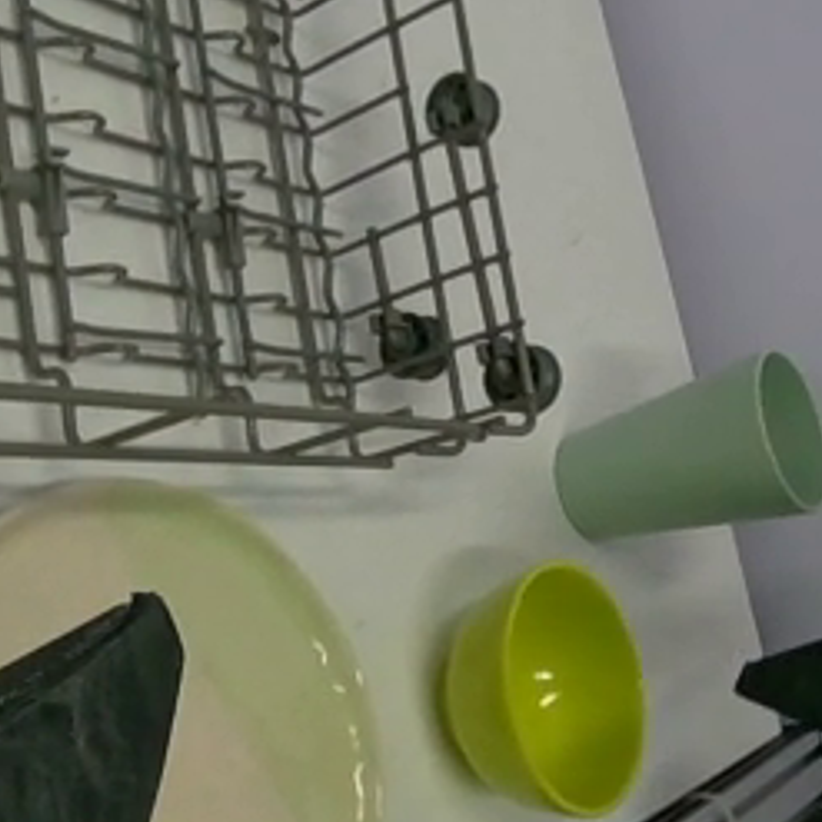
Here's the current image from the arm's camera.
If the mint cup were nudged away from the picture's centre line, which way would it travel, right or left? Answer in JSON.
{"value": "right"}
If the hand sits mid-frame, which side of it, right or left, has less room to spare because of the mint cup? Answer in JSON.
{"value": "right"}
